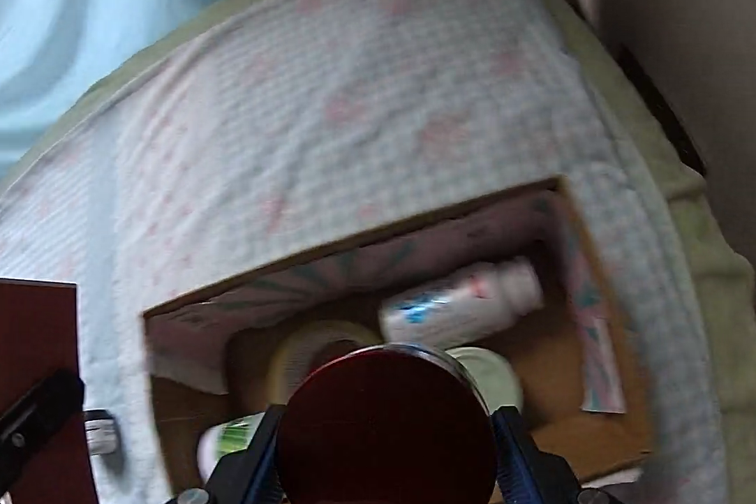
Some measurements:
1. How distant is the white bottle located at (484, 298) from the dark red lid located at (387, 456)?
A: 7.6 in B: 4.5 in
A
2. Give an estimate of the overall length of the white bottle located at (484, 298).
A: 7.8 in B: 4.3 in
B
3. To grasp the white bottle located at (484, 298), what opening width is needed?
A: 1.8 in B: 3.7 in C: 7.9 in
A
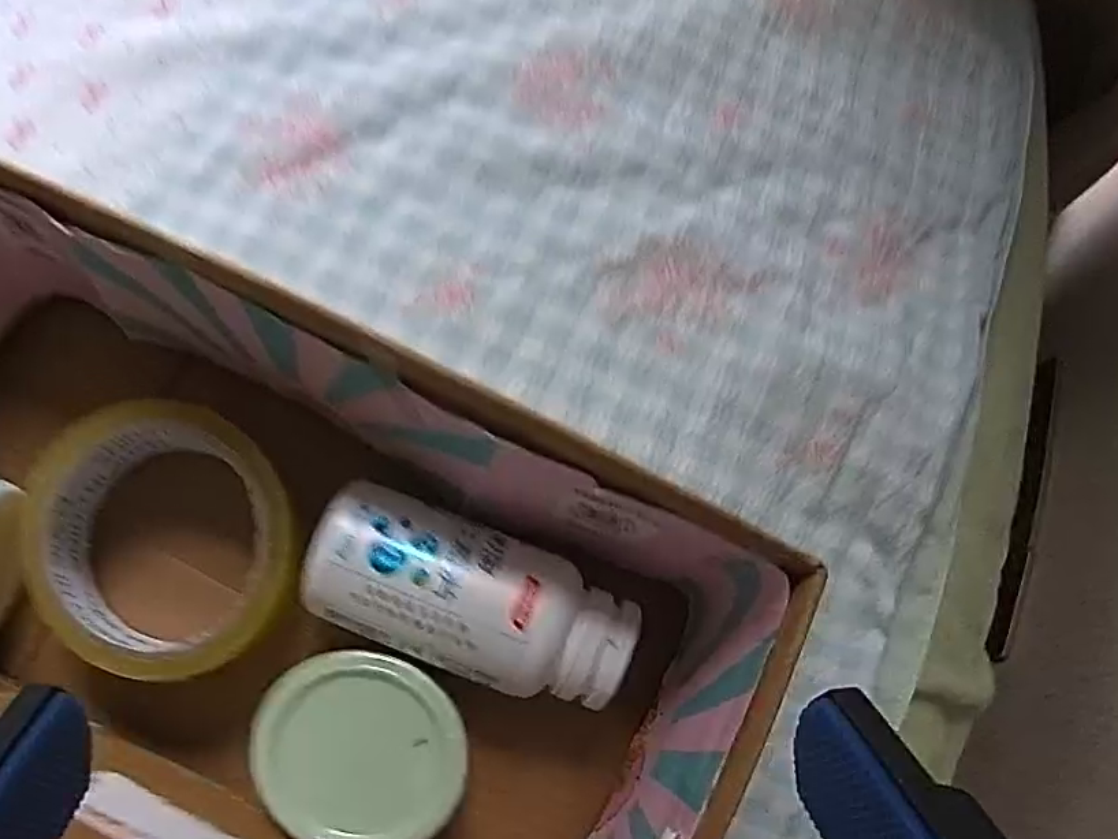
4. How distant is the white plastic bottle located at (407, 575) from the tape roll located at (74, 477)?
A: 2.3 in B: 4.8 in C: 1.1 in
B
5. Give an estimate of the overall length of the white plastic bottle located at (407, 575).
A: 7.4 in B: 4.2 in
B
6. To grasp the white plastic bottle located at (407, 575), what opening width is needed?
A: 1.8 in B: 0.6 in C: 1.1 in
A
